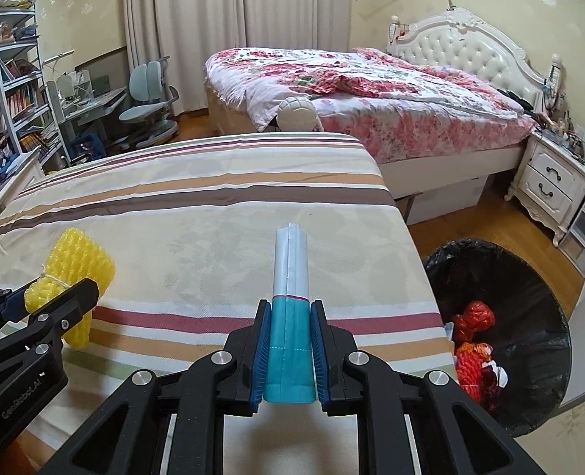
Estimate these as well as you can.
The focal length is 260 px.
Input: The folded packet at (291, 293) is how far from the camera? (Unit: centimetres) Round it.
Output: roughly 12 cm
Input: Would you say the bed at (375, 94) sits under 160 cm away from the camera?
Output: yes
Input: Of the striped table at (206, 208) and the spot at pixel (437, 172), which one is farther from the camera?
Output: the spot at pixel (437, 172)
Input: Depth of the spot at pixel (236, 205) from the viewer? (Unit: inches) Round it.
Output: roughly 10 in
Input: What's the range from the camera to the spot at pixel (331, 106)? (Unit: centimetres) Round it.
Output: roughly 60 cm
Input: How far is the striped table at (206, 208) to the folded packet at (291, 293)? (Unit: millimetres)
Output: roughly 160 mm
